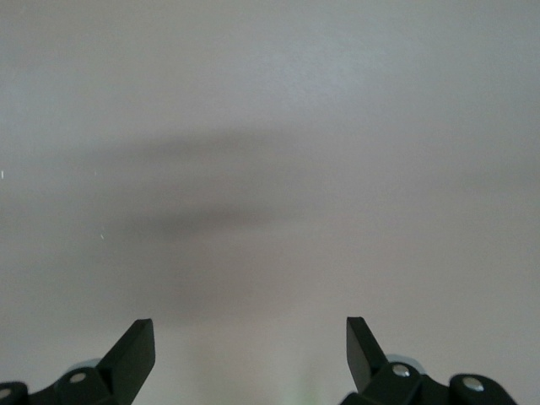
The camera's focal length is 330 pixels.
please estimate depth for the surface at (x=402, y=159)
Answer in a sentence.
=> The z-distance from the camera to the surface at (x=402, y=159) is 18.3 inches.
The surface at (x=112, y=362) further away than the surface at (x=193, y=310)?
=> No.
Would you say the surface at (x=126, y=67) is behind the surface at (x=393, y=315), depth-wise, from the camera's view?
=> No.
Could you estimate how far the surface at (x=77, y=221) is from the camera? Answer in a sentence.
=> The camera is separated from the surface at (x=77, y=221) by 19.1 inches.
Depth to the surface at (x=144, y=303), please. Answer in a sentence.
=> The estimated depth of the surface at (x=144, y=303) from the camera is 20.8 inches.
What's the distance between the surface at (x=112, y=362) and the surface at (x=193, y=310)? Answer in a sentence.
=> The distance from the surface at (x=112, y=362) to the surface at (x=193, y=310) is 17.5 inches.
